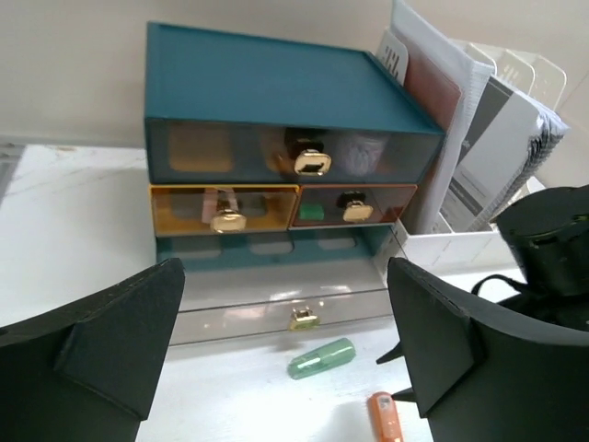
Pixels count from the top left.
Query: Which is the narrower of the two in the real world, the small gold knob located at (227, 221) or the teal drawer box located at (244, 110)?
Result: small gold knob
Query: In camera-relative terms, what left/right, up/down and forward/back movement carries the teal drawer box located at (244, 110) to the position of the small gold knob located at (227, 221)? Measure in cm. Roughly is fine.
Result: 2 to the left / 11 down / 4 forward
